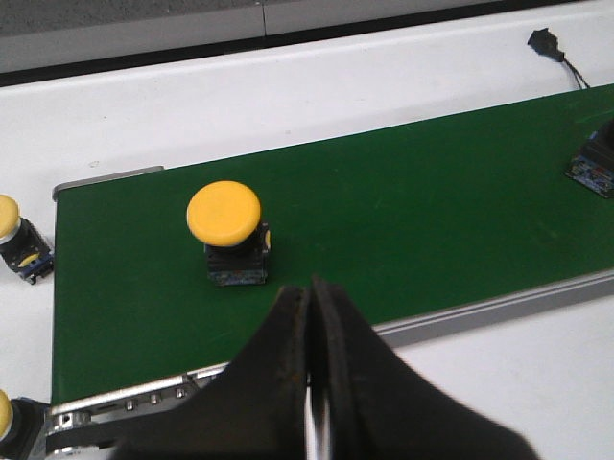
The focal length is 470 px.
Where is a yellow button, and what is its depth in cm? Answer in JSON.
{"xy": [224, 208], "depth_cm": 24.6}
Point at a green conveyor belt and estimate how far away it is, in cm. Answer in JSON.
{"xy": [448, 211], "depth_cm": 32.7}
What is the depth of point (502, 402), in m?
0.33
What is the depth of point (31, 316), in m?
0.36
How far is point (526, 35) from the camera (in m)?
0.51
